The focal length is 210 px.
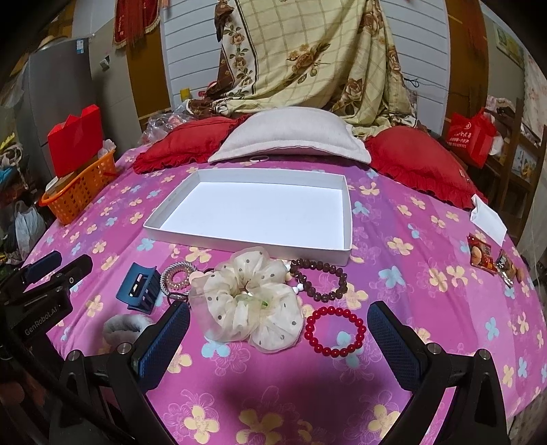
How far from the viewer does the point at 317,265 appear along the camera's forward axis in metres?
0.273

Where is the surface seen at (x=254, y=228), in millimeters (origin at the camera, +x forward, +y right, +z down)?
(339, -34, -24)

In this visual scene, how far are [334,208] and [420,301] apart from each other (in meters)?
0.219

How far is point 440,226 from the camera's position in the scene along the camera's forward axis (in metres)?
0.316

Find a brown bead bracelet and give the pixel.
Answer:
(319, 278)

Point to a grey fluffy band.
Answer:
(124, 327)

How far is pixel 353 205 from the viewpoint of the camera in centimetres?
36.8

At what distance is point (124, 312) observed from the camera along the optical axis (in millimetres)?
232

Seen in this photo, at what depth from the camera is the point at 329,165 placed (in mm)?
503

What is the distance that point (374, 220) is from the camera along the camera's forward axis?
0.340 metres

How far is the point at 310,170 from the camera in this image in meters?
0.483

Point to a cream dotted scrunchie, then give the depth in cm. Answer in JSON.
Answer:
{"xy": [246, 305], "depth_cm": 20.5}

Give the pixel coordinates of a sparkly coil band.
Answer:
(176, 275)

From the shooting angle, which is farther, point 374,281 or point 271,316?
point 374,281

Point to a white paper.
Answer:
(489, 218)

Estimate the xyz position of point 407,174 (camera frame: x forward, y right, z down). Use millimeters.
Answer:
(432, 329, -173)

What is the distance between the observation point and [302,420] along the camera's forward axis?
0.476 feet

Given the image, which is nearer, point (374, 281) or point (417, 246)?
point (374, 281)

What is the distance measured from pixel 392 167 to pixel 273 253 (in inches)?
15.91

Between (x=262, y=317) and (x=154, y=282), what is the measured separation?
160 millimetres

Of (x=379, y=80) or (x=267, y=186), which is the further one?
(x=379, y=80)

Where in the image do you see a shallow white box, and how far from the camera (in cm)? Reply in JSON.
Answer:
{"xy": [246, 245], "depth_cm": 28.2}

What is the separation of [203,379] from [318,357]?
0.124 metres
